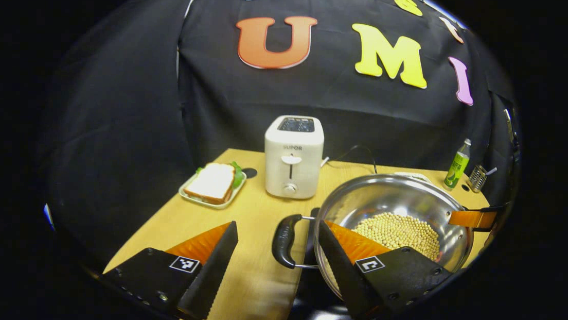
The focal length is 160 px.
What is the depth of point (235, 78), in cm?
48.4
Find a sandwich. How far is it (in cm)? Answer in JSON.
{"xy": [209, 188], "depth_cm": 28.4}
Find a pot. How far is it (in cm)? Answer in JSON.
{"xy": [378, 193], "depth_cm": 23.3}
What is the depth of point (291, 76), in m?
0.48
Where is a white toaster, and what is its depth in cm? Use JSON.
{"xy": [294, 134], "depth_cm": 28.0}
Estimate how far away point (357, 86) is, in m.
0.47
